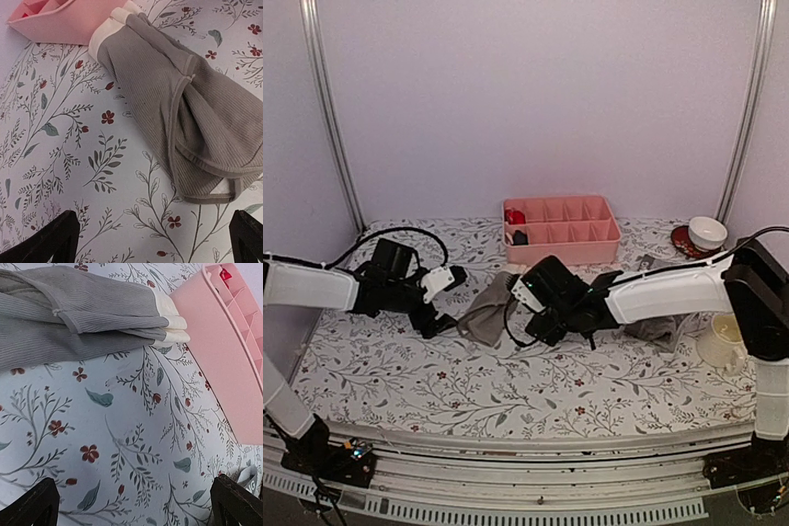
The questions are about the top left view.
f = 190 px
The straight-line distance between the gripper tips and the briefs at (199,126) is 8.1 centimetres.
